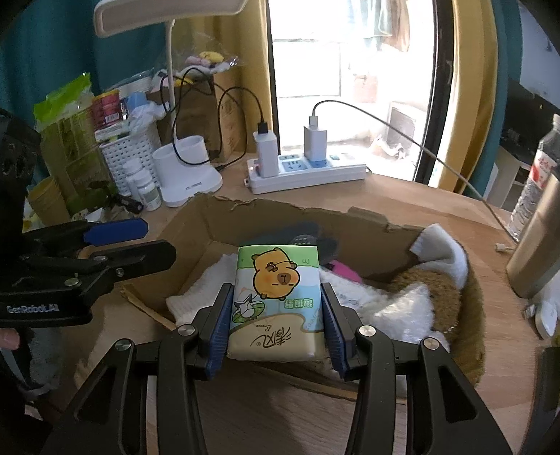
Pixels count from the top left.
Which of the cloth near (203, 290) and the spot at pixel (441, 212) is at the greater distance from the camera? Answer in JSON. Answer: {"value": "spot at pixel (441, 212)"}
Depth estimate for the spot at pixel (213, 398), please. [centimeters] Answer in JSON. Answer: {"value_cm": 13.1}
For this photo, is the spot at pixel (137, 170) or the box near (369, 228) closer to the camera? Answer in JSON. Answer: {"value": "box near (369, 228)"}
